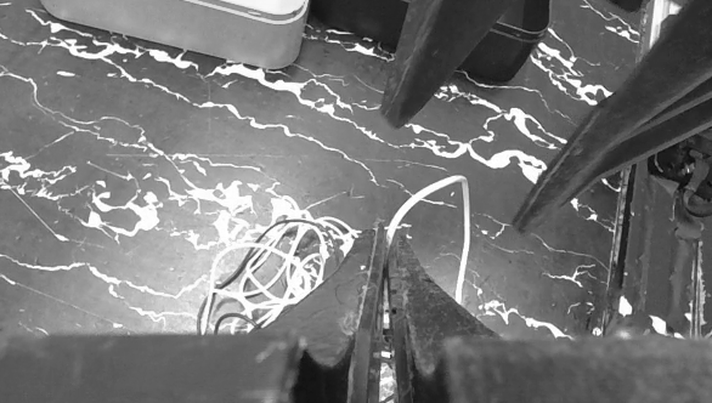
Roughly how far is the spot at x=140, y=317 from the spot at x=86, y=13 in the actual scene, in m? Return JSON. {"answer_m": 0.210}
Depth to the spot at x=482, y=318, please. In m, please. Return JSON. {"answer_m": 0.352}
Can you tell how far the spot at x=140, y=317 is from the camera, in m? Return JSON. {"answer_m": 0.312}
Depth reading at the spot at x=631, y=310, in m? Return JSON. {"answer_m": 0.377}
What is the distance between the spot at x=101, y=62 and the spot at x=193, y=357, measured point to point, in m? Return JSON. {"answer_m": 0.387}
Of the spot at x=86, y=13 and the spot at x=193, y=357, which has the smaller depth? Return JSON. {"answer": "spot at x=193, y=357"}
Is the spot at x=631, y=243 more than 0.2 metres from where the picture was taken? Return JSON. {"answer": true}
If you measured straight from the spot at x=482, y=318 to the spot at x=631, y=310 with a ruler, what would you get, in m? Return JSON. {"answer_m": 0.121}
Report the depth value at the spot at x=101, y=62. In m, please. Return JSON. {"answer_m": 0.369}
